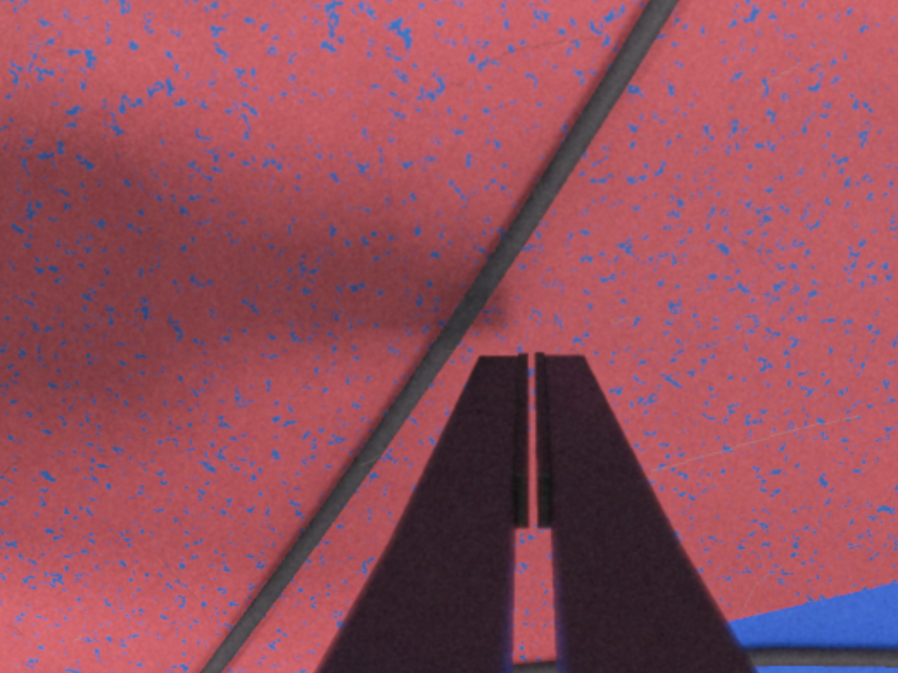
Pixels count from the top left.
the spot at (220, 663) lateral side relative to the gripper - Left.
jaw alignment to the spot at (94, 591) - Left: 0.11 m, then down: 0.07 m.
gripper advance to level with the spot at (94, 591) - 0.02 m.
